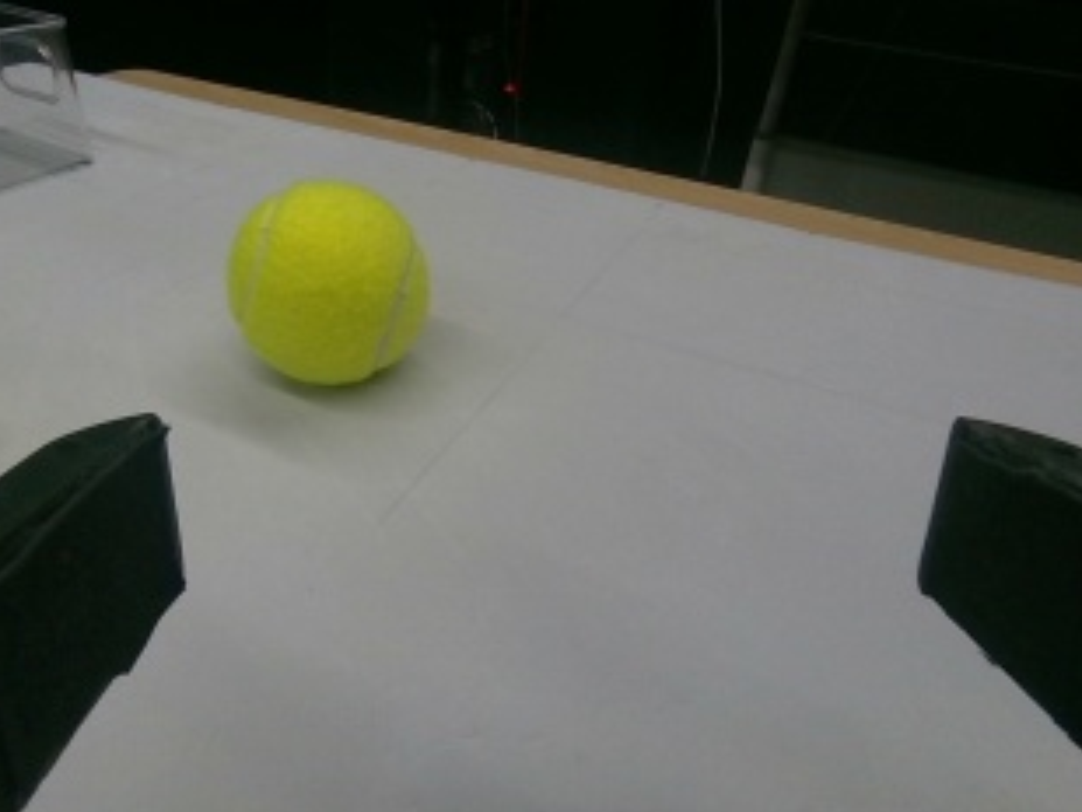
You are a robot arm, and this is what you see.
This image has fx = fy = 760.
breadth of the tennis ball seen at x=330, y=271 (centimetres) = 6
